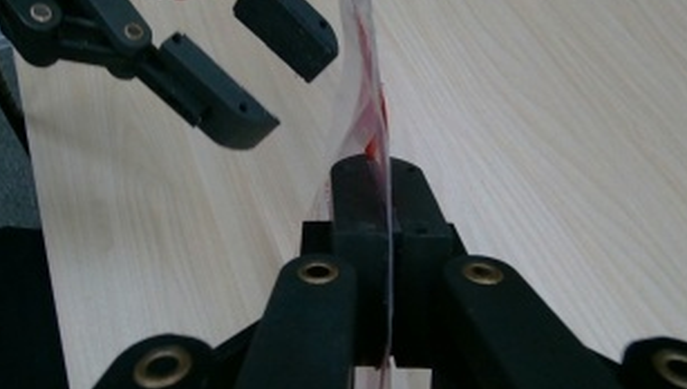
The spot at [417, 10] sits 410 millimeters from the camera.
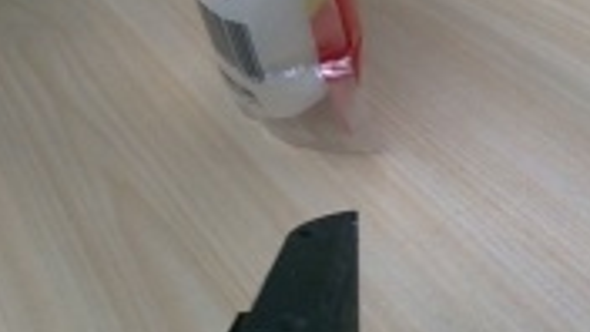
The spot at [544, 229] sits 191 millimeters from the camera.
